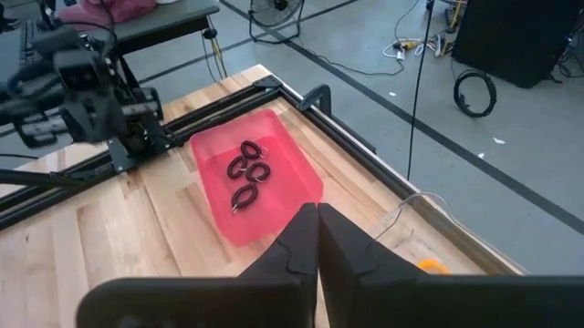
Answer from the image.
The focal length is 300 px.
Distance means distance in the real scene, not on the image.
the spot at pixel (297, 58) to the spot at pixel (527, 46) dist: 162 cm
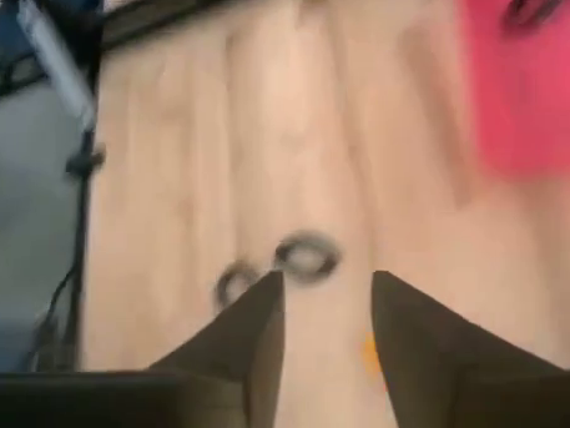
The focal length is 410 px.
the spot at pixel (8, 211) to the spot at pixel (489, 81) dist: 209 cm
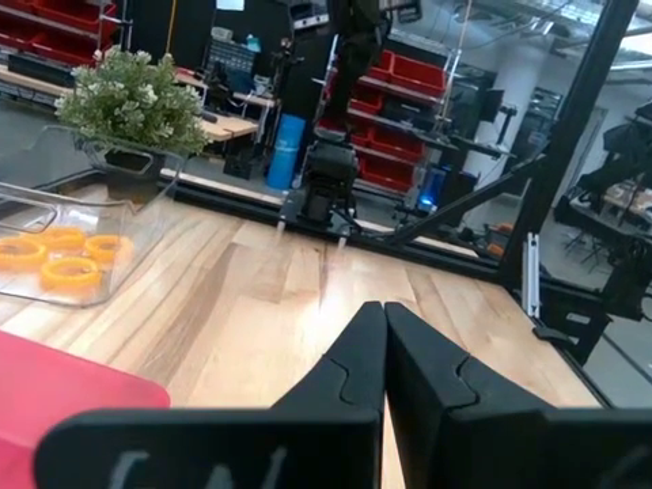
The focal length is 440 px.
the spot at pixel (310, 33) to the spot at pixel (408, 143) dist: 403 cm
